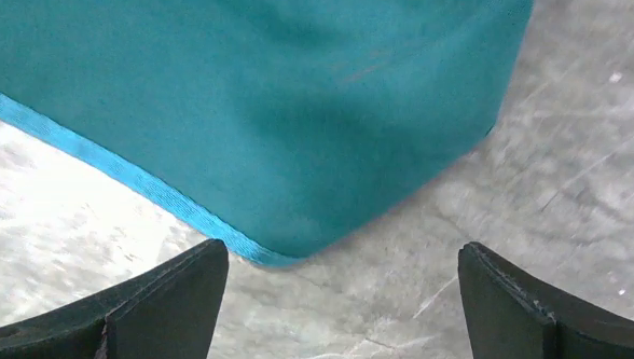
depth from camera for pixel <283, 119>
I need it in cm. 18.7
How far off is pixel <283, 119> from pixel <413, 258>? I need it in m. 0.079
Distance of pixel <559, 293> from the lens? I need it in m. 0.091
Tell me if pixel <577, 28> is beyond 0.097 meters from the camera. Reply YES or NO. YES.
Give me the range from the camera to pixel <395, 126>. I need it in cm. 18.5
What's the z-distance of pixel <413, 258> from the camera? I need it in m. 0.195
